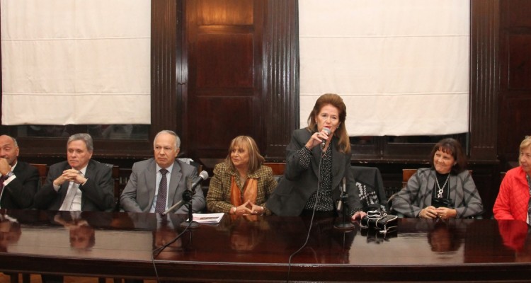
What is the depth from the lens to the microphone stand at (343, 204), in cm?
313.7
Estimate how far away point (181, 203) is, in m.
3.062
